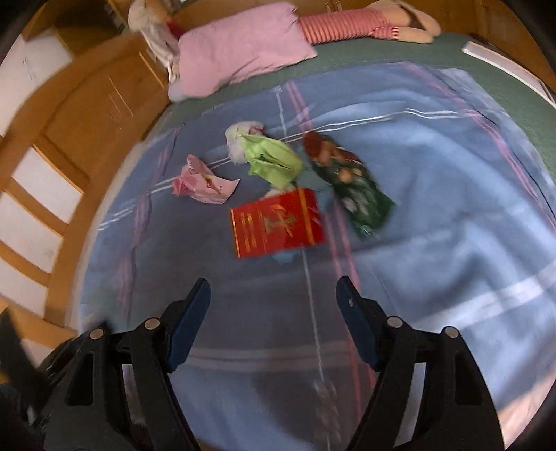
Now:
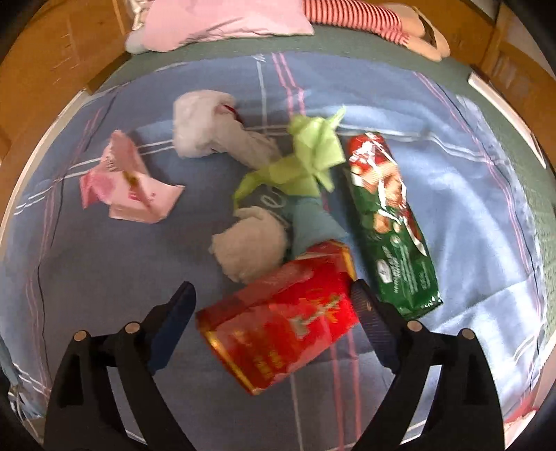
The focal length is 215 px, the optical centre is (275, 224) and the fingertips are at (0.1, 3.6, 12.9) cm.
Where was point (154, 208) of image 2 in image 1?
[222, 193]
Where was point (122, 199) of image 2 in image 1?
[203, 188]
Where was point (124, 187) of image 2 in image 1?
[203, 181]
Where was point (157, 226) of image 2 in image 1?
[225, 203]
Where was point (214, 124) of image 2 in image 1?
[250, 142]
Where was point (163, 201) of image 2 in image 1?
[227, 189]
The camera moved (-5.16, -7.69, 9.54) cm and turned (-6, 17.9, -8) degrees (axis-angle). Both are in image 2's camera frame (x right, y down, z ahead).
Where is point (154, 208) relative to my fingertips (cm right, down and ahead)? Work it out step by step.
Match in image 1: (222, 193)
Lens distortion: large, but it mostly cancels out here
Without the rotation = (222, 193) rotated by (6, -17.9, 8) degrees = (147, 150)
Disparity in y = 150 - 208 = -58 px
Pixels from centre = 150 - 224 = -74 px
Depth = (focal length * move down - pixels from centre * move ahead) / disparity = (215 * (-7.69) - (-74) * 9.54) / (-58) = (-1653.35 - (-705.96)) / (-58) = -947.39 / (-58) = 16.3 cm
Right of the camera ~ -10.5 cm
Down from the camera ~ -1.4 cm
Offset = (right, down, depth) - fingertips = (-10.5, -1.4, 16.3) - (0.1, 3.6, 12.9) = (-10.6, -5.0, 3.4) cm
Between the fingers? no
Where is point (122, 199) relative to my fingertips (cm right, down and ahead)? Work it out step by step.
Match in image 1: (203, 188)
Lens distortion: large, but it mostly cancels out here
Without the rotation = (203, 188) rotated by (6, -17.9, 8) degrees = (122, 138)
Disparity in y = 138 - 199 = -61 px
Pixels from centre = 138 - 224 = -86 px
Depth = (focal length * move down - pixels from centre * move ahead) / disparity = (215 * (-7.69) - (-86) * 9.54) / (-61) = (-1653.35 - (-820.44)) / (-61) = -832.91 / (-61) = 13.7 cm
Right of the camera ~ -12.1 cm
Down from the camera ~ -2.0 cm
Offset = (right, down, depth) - fingertips = (-12.1, -2.0, 13.7) - (0.1, 3.6, 12.9) = (-12.2, -5.6, 0.8) cm
Between the fingers? no
